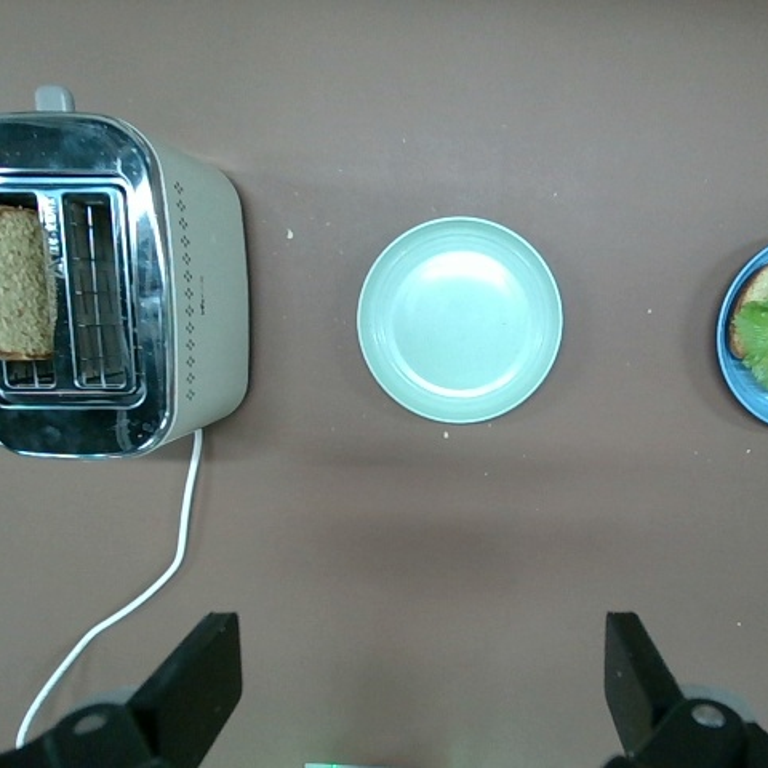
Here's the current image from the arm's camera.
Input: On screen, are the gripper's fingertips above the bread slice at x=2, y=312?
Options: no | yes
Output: no
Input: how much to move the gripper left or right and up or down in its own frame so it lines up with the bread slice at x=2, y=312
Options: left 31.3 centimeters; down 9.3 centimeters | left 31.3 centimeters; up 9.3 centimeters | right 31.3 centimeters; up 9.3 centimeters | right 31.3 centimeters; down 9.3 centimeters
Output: left 31.3 centimeters; up 9.3 centimeters
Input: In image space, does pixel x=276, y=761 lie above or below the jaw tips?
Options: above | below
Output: below
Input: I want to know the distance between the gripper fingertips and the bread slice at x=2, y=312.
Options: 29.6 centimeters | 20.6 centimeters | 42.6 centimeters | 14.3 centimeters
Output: 42.6 centimeters
